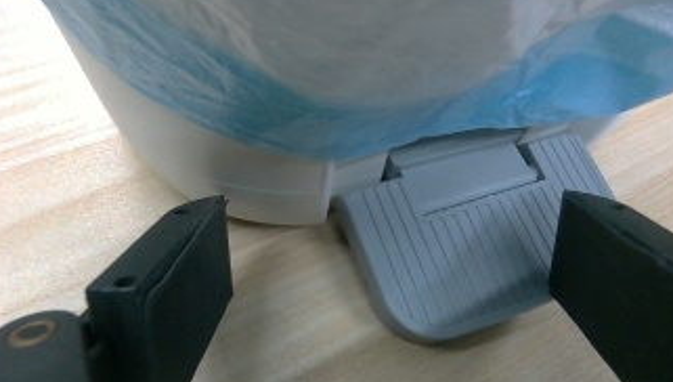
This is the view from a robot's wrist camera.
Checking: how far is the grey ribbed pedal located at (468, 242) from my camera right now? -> Approx. 10.7 cm
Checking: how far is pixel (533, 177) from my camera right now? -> Approx. 11.5 cm
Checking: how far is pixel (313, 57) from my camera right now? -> Approx. 6.1 cm
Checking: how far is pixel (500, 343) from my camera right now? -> Approx. 10.8 cm
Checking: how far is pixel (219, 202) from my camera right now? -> Approx. 8.6 cm
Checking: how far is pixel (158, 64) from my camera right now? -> Approx. 6.8 cm
